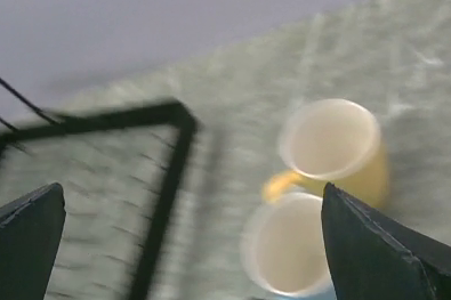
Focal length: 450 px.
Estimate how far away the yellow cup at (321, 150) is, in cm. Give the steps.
Real size ≈ 9.1 cm
Opposite edges: (279, 148), (386, 155)
Size in pixels = √((386 - 279)² + (155 - 148)²) = 107 px
Distance from the camera = focal length × real size / size in pixels = 450 × 9.1 / 107 = 38.3 cm
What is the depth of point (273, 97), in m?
0.594
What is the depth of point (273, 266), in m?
0.373
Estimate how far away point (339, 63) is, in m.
0.568
